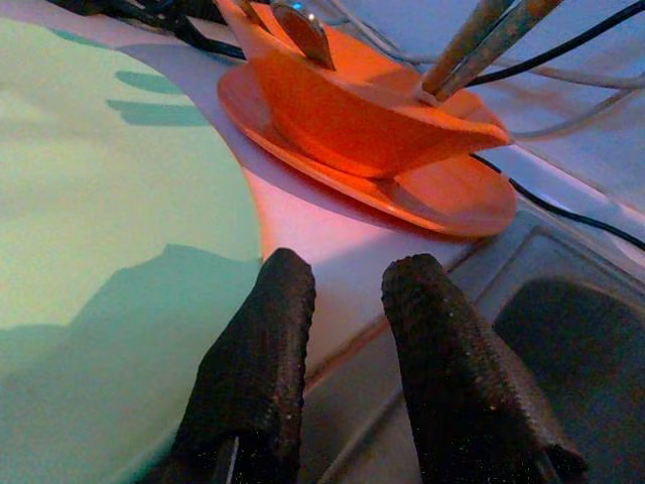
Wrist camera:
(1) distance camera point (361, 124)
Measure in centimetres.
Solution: 17.9 cm
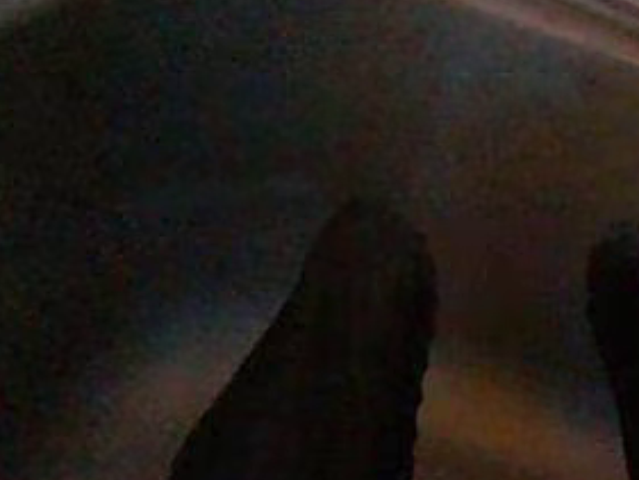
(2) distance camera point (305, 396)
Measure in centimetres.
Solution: 6.9 cm
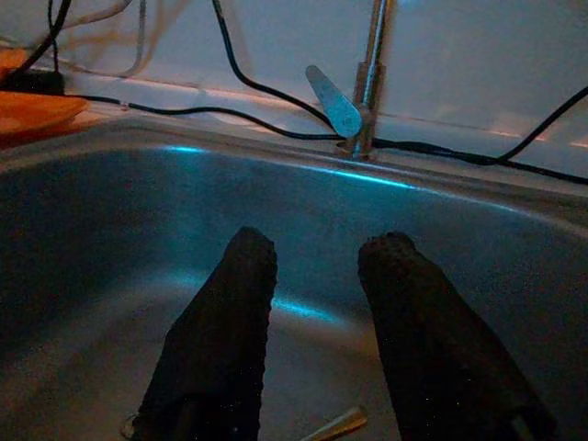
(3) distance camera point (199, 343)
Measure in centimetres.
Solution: 6.1 cm
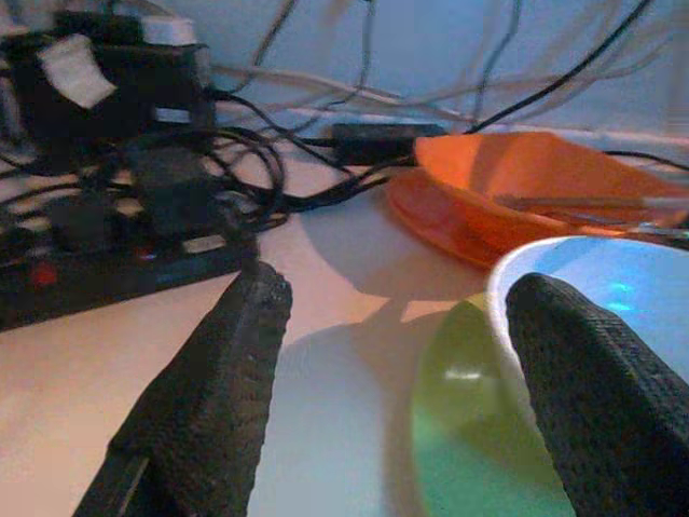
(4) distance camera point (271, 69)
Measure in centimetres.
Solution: 48.2 cm
